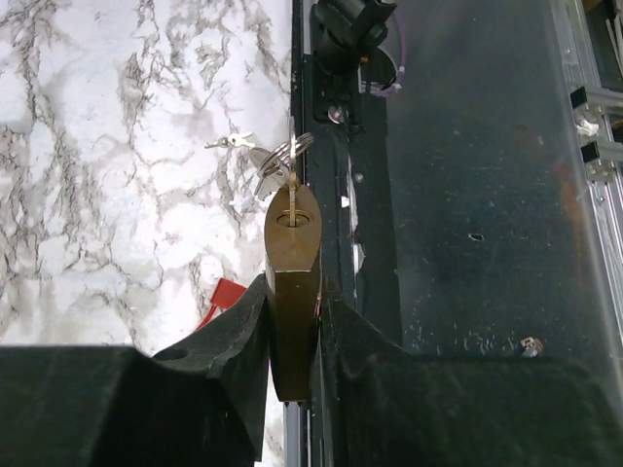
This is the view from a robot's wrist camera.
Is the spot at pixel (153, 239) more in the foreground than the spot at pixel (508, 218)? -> yes
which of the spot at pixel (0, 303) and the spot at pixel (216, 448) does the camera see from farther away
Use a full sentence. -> Between the spot at pixel (0, 303) and the spot at pixel (216, 448), the greater distance from the camera belongs to the spot at pixel (0, 303).
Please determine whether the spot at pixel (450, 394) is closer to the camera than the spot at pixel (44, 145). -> yes
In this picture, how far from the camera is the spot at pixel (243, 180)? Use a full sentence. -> The distance from the camera to the spot at pixel (243, 180) is 19.2 inches.
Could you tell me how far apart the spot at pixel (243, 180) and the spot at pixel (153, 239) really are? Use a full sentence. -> The real-world distance between the spot at pixel (243, 180) and the spot at pixel (153, 239) is approximately 5.2 inches.
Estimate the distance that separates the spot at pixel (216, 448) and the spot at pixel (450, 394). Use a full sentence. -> The estimated distance from the spot at pixel (450, 394) to the spot at pixel (216, 448) is 2.2 inches.
